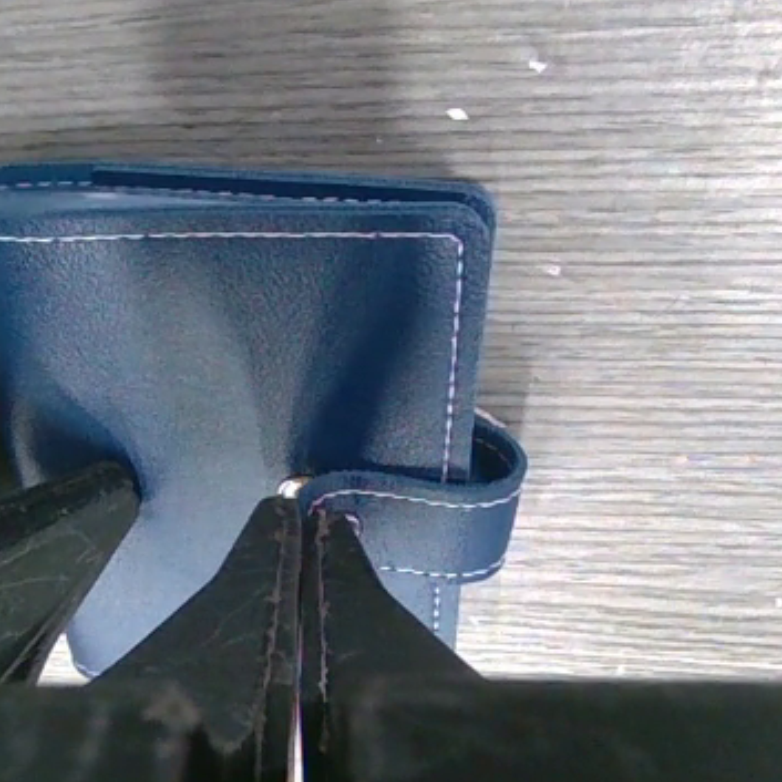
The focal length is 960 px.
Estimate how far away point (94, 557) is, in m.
0.16
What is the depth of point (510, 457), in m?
0.15
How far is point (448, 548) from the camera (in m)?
0.15
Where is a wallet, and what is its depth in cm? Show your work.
Location: (229, 313)
Endpoints: (1, 424), (476, 383)
Apparent size = sqrt((476 - 1)**2 + (424 - 383)**2) = 477 px
Real size ~ 7.6 cm
Depth = focal length * real size / apparent size = 960 * 7.6 / 477 = 15.3 cm
